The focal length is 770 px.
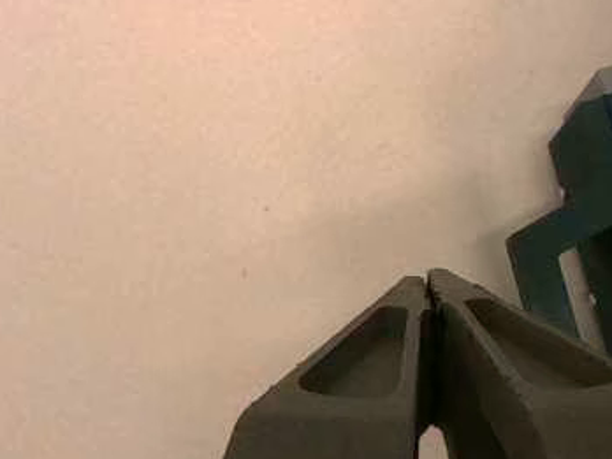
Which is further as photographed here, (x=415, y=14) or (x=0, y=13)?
(x=0, y=13)

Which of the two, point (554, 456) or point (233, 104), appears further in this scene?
point (233, 104)

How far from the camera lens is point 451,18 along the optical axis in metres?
0.369

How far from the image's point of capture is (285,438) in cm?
8.0

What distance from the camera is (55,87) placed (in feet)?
1.305

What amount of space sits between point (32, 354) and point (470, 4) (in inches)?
10.84

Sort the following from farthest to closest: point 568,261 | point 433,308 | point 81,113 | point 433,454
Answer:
1. point 81,113
2. point 433,454
3. point 568,261
4. point 433,308

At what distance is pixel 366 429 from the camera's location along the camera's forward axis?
0.081 metres

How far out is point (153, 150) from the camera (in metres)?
0.387

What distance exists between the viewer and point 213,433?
1.218 ft

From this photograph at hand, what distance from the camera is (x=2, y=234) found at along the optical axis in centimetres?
39.5

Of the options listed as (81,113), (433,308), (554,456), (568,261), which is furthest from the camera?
(81,113)

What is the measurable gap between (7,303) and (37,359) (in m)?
0.032

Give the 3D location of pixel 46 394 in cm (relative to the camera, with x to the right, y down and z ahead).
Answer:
(-12.3, 7.9, 38.5)

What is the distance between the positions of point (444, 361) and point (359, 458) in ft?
0.163

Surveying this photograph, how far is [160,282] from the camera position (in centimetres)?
38.1

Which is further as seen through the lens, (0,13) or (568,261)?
(0,13)

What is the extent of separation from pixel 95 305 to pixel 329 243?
118 mm

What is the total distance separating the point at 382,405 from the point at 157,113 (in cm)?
32.2

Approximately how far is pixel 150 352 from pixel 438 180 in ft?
0.530

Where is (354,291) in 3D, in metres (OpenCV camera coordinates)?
(0.024, 0.029, 0.366)

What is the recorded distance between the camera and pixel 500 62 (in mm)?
364

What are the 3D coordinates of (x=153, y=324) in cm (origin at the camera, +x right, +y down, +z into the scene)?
(-7.2, 4.5, 38.0)
